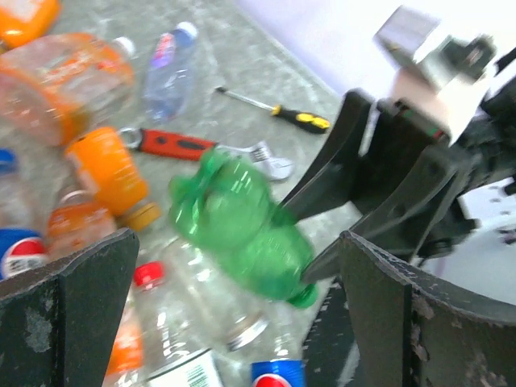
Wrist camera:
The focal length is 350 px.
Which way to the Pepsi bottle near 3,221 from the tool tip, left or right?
The answer is left.
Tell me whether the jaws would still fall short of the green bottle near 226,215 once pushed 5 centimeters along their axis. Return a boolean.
False
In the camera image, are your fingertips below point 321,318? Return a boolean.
False.
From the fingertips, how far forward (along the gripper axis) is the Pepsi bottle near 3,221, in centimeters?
9.7 centimeters along the approach axis.
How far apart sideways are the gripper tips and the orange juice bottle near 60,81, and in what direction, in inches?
Something like 8.5 inches left.
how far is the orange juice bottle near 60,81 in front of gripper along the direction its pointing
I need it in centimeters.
I'd say 27.1 centimeters.
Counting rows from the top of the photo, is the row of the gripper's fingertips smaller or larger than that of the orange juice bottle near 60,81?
The row number is larger for the gripper's fingertips.
